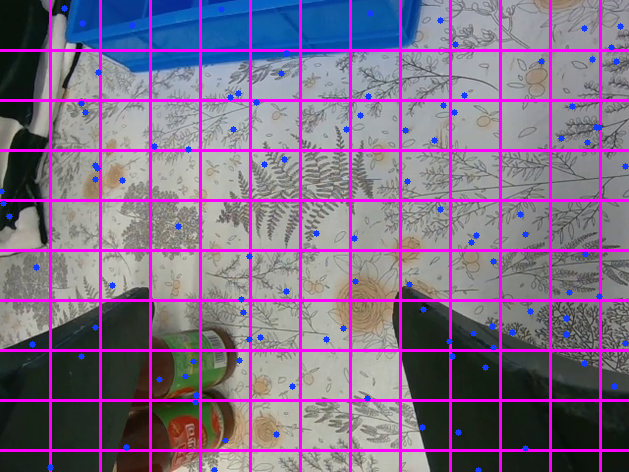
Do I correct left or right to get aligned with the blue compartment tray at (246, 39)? left
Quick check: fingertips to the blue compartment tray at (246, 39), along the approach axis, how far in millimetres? approx. 296 mm
